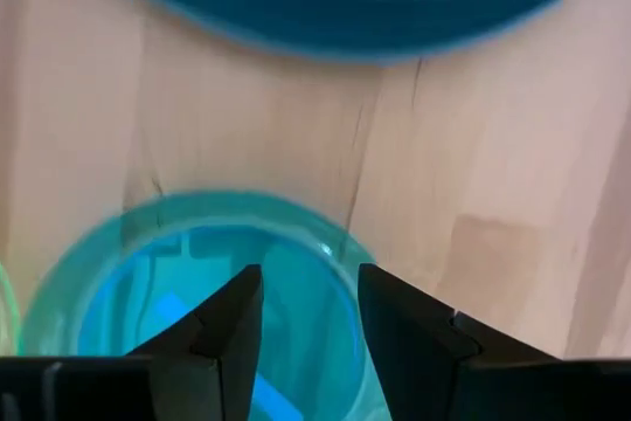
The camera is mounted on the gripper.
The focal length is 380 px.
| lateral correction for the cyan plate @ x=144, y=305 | Left by 6.7 cm. |
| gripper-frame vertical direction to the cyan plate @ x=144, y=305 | Down. |
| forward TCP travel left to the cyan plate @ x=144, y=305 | 3.7 cm. |
